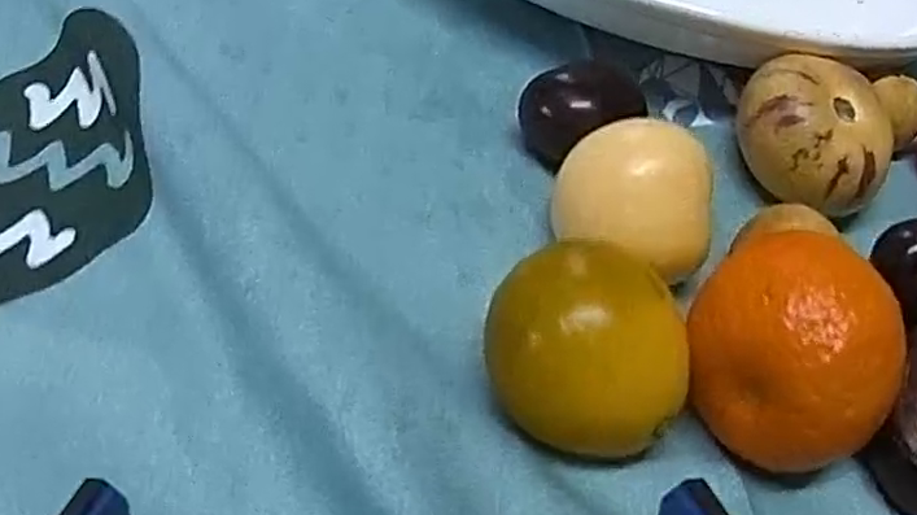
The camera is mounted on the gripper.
To sit at the horizontal centre of the frame, the orange at (797, 343) should move left.
Carrying the yellow fruit at (581, 324) to the orange at (797, 343) means a horizontal move to the right in the frame.
